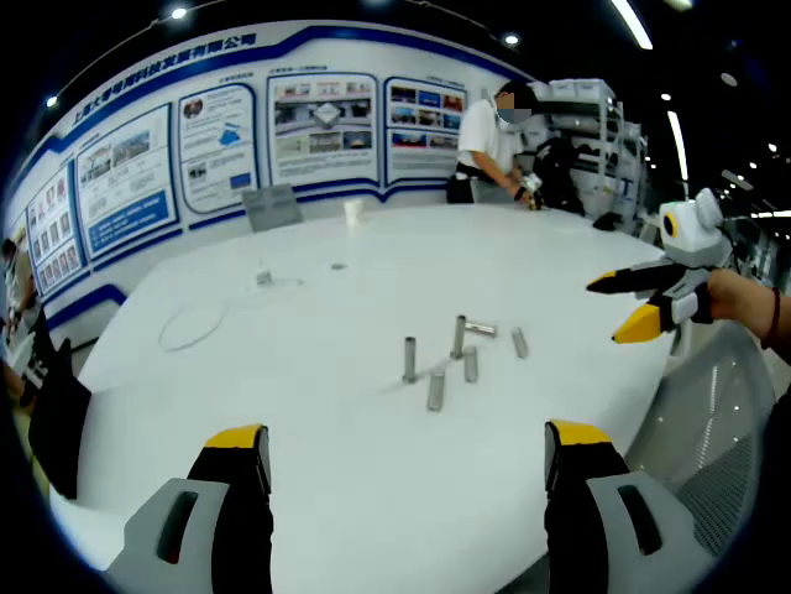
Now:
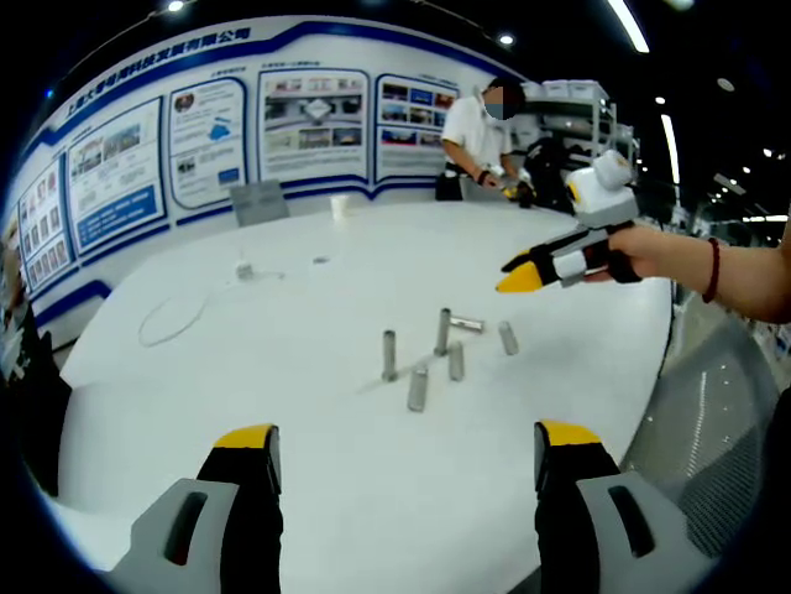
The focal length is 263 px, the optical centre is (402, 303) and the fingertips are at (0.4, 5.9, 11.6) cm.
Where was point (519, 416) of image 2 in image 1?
[530, 415]
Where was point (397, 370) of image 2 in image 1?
[416, 373]
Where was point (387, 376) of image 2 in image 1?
[407, 379]
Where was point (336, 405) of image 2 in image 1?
[359, 406]
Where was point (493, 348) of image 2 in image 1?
[506, 351]
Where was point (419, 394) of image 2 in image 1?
[437, 396]
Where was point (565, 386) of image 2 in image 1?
[573, 387]
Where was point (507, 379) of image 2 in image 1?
[518, 380]
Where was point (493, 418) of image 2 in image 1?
[505, 418]
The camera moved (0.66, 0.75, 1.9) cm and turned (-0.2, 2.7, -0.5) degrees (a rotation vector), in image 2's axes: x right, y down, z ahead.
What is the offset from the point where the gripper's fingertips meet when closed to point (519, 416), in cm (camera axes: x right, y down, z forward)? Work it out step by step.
In image 1: (530, 415)
Lens distortion: too large to triangulate
Estimated depth ~ 21.9 cm
Right of the camera ~ 11.4 cm
Down from the camera ~ 10.9 cm
Offset = (right, down, depth) - fingertips = (11.4, 10.9, 21.9) - (0.4, 5.9, 11.6) = (11.0, 5.0, 10.3) cm
Between the fingers? no
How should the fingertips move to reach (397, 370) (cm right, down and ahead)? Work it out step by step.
In image 1: (416, 373)
Lens distortion: small
Corrected for the turn = (416, 373) rotated by (0.2, -2.7, 0.5) degrees = (403, 372)
Disparity in x = 403 - 397 = 6 px, too small to triangulate
Estimated depth ~ 27.8 cm
Right of the camera ~ -0.5 cm
Down from the camera ~ 7.3 cm
Offset = (right, down, depth) - fingertips = (-0.5, 7.3, 27.8) - (0.4, 5.9, 11.6) = (-0.9, 1.4, 16.2) cm
Between the fingers? no
